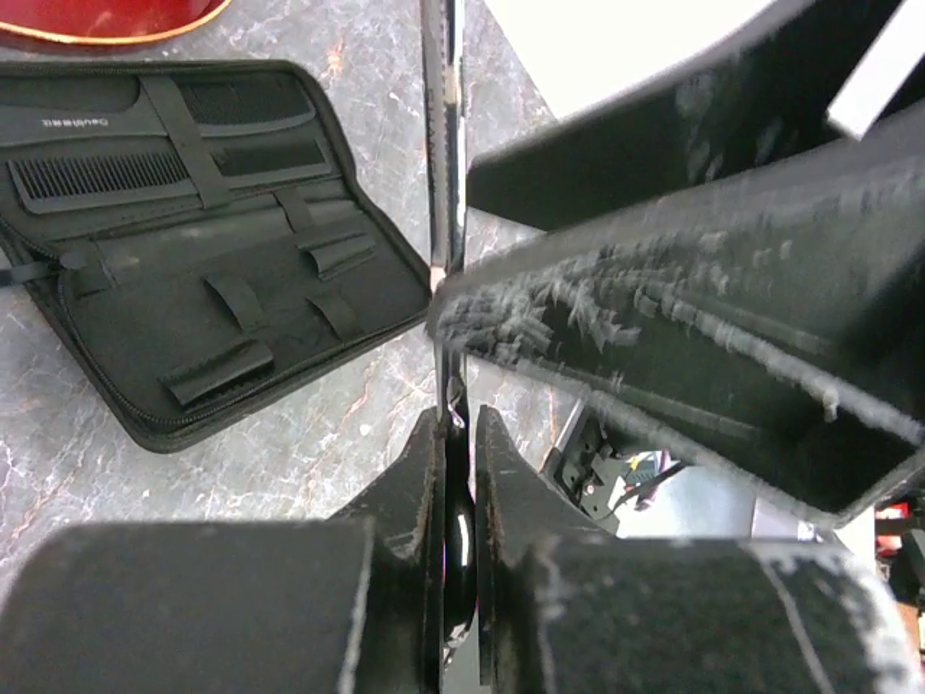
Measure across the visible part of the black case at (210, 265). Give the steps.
Actual size ≈ 20.8 cm
Edge pixels: (100, 62), (281, 395)
Size in pixels = √((281 - 100)² + (395 - 62)²) = 379 px
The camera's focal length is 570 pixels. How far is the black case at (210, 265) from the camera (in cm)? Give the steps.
Distance from the camera = focal length × actual size / size in pixels = 570 × 20.8 / 379 = 31.3 cm
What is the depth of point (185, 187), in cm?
32.6
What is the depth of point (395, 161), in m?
0.464
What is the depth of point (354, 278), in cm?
37.6
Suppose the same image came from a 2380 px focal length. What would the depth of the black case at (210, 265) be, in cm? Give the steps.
Distance from the camera = focal length × actual size / size in pixels = 2380 × 20.8 / 379 = 130.6 cm
